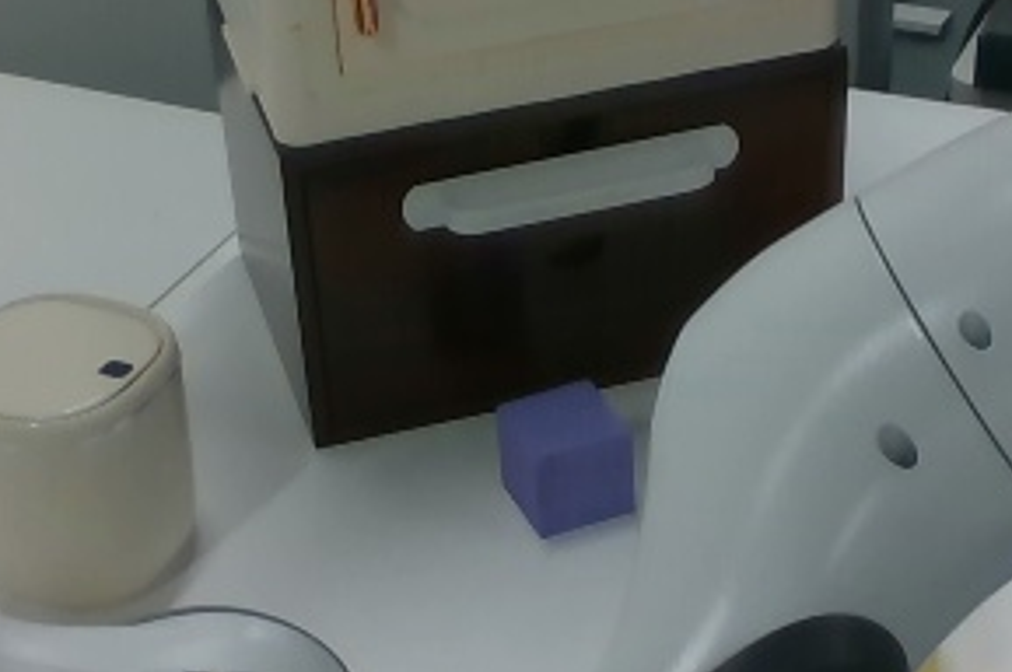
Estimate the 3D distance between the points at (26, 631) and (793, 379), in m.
0.235
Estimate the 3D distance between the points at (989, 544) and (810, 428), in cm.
5.6
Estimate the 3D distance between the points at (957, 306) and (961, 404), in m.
0.024
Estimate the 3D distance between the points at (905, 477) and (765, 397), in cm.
4.0
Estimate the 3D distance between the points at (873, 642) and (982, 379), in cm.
7.1
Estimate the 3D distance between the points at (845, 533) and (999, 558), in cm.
4.8
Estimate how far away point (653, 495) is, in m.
0.565
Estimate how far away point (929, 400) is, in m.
0.532
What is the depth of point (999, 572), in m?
0.556
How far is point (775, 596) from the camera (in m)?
0.529
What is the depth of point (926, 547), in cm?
53.9
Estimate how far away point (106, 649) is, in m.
0.627
